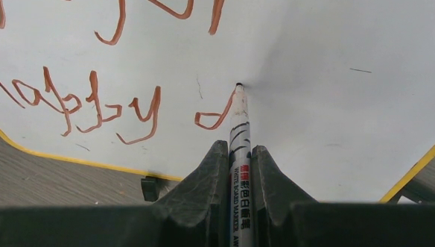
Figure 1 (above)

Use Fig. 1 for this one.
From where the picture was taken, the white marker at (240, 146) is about 0.135 m away.
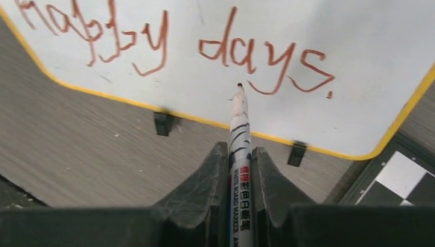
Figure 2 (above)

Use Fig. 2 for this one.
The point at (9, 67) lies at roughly 0.403 m from the camera.
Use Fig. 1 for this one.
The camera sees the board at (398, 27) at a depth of 0.133 m.
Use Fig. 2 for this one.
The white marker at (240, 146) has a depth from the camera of 0.139 m.
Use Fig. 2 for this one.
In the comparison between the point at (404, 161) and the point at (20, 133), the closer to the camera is the point at (404, 161).
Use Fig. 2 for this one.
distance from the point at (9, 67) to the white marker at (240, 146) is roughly 0.376 m
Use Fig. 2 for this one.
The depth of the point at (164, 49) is 0.261 m.
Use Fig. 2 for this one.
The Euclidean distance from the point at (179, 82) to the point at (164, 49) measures 0.038 m.
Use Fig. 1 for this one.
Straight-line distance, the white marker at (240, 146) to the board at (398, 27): 0.086 m.
